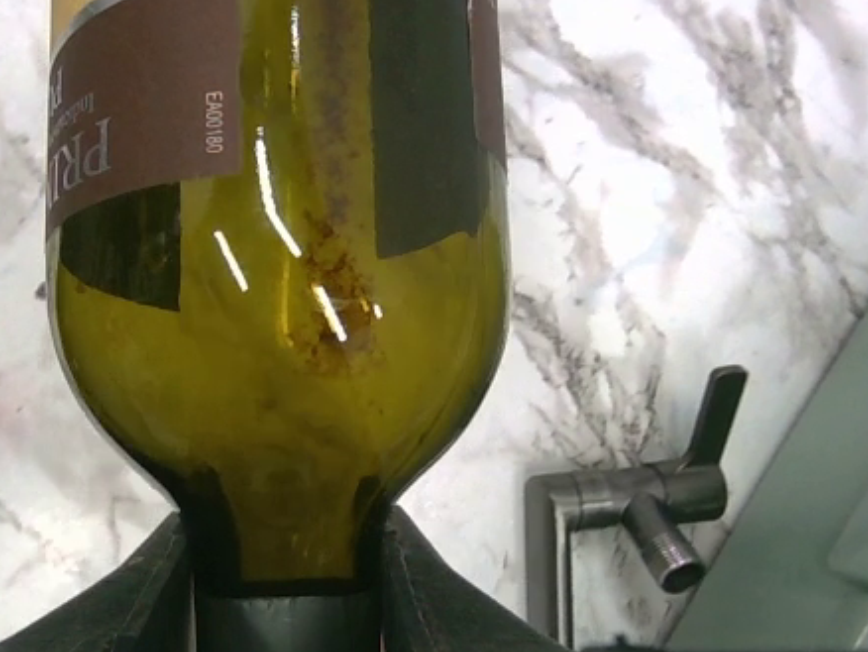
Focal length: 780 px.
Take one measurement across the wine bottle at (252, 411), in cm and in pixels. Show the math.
Physical size ≈ 5.7 cm
Endpoints: (88, 411), (474, 411)
Apparent size = 474 - 88 = 386 px
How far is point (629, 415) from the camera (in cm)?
36.1
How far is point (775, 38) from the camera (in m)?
0.358
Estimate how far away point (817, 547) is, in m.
0.301
